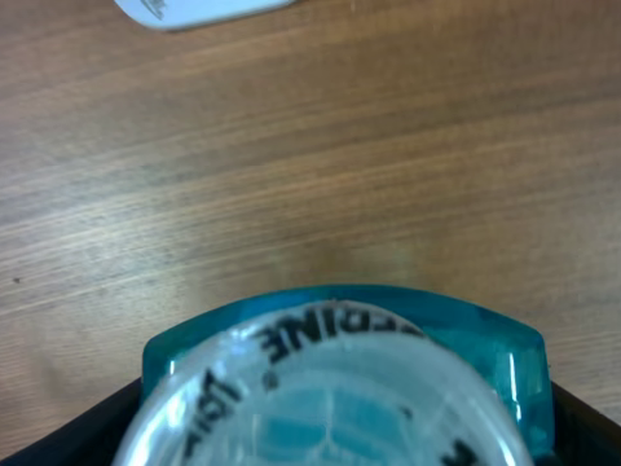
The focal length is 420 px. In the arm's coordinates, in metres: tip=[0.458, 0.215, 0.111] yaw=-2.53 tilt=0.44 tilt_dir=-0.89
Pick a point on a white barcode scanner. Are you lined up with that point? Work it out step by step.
White barcode scanner: pixel (162, 20)
Spot straight below the gripper: (354, 303)
Gap right in the image ≈ -0.095 m
Gap up in the image ≈ 0.139 m
Image right, in the arm's axes = (cos(yaw), sin(yaw)) = (cos(-2.53), sin(-2.53)) = (-0.819, -0.574)
Image up, in the arm's axes = (-sin(yaw), cos(yaw)) = (0.574, -0.819)
Move = gap right × image right + gap up × image up = -0.095 × (-0.819, -0.574) + 0.139 × (0.574, -0.819) = (0.158, -0.059) m
Goal = tip + move = (0.458, 0.215) + (0.158, -0.059) = (0.616, 0.156) m
Length of the move = √(0.158² + (-0.059)²) = 0.169 m
Lined up (within 0.02 m)? 0.169 ≥ 0.02, so no
